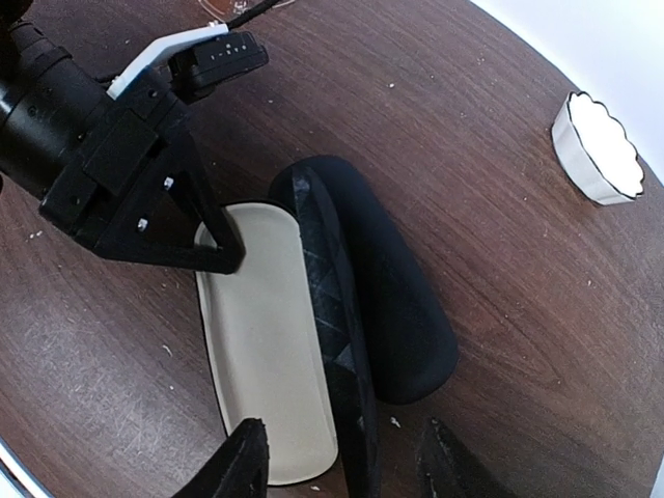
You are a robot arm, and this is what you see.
| point (112, 480) depth value | 15cm |
| point (266, 286) depth value | 19cm |
| point (126, 231) depth value | 12cm |
| point (381, 365) depth value | 18cm |
| point (397, 378) depth value | 18cm |
| point (245, 322) depth value | 19cm |
| point (513, 33) range from camera | 41cm |
